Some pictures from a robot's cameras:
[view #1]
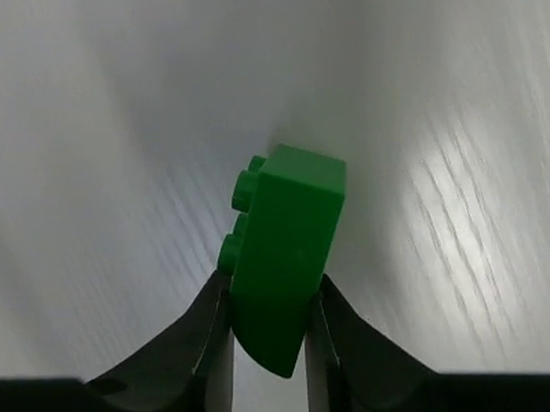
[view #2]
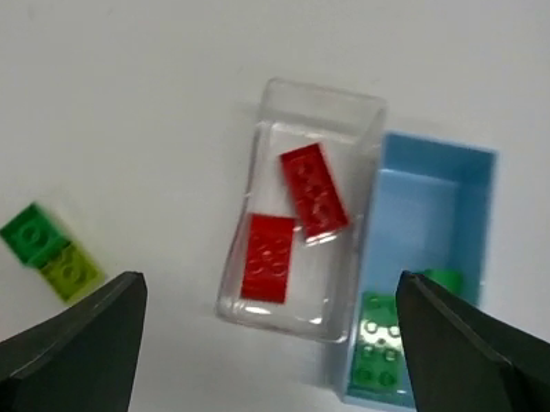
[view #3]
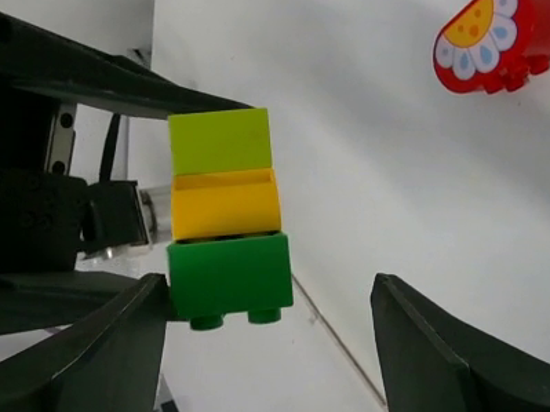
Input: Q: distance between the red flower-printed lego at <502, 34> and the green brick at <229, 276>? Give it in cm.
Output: 19
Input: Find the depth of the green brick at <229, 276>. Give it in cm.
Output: 15
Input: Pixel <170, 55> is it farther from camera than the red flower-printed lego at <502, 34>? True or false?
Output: true
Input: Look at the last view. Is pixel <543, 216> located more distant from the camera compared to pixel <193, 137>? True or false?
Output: true
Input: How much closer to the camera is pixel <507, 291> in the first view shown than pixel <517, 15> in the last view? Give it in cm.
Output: 9
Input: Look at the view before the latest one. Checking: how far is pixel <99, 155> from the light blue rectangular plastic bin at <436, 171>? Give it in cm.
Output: 25
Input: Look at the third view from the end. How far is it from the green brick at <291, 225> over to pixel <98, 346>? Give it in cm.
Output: 9
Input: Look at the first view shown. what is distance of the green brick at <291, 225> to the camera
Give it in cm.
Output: 12
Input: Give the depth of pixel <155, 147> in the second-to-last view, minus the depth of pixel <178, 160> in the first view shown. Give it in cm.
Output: 26
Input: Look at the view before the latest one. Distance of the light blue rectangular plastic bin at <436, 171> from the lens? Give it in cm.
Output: 39
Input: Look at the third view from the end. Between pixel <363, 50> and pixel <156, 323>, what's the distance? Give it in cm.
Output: 10
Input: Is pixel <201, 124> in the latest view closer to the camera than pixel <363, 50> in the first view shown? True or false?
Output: false
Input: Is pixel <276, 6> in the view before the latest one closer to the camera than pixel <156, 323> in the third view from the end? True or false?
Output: false
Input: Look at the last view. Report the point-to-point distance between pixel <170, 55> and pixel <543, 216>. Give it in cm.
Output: 54
